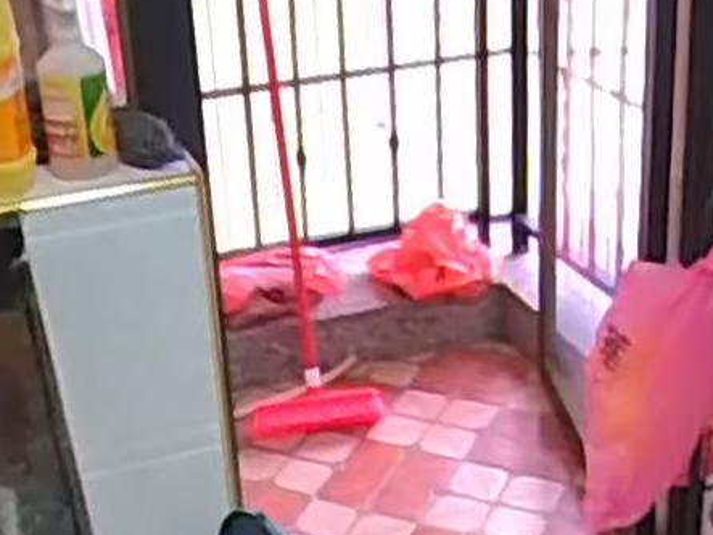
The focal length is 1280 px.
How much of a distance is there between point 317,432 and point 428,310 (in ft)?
1.70

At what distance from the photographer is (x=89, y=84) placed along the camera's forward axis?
1.43m

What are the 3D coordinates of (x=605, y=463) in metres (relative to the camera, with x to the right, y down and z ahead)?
(0.284, 0.223, 1.479)

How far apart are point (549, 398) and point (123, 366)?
146.7 centimetres

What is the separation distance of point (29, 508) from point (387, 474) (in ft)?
5.12

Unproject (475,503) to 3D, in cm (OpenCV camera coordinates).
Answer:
(21.9, 43.3, 238.0)

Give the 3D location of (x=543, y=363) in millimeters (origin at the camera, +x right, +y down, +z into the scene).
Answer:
(416, 213, 2878)

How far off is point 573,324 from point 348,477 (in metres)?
0.68

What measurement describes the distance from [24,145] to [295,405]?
1.34m

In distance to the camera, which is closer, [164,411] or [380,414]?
[164,411]

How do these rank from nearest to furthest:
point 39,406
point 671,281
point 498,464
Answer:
point 39,406, point 671,281, point 498,464

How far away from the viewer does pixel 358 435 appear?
8.526ft

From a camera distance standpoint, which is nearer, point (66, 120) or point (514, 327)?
point (66, 120)

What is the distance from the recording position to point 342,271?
2988mm

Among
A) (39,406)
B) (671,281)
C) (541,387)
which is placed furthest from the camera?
(541,387)

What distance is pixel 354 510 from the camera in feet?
7.71

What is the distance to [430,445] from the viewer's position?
2.57m

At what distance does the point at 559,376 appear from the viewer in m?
2.83

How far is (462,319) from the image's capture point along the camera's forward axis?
2967 millimetres

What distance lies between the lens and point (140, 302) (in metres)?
1.43

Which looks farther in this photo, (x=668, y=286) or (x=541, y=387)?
(x=541, y=387)

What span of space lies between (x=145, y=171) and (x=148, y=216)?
57mm

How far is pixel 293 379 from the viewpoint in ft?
9.03
